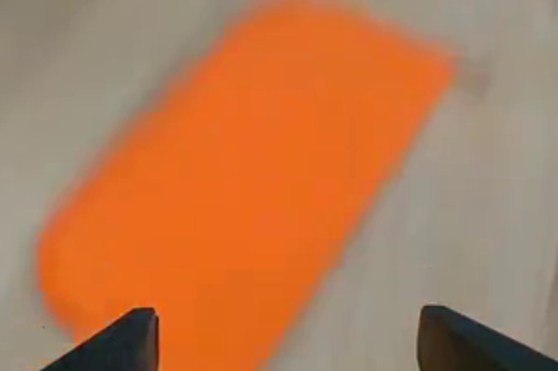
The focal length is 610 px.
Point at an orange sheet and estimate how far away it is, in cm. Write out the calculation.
Pixel: (209, 219)
Opposite edges: (143, 113), (340, 251)
Span in the image = √((340 − 143)² + (251 − 113)²) = 241 px
True span ≈ 10.3 cm
Depth = focal length × true span ÷ span in the image = 610 × 10.3 ÷ 241 = 26.1 cm
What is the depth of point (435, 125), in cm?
27.0
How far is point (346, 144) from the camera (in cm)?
26.0
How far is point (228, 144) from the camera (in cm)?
25.6
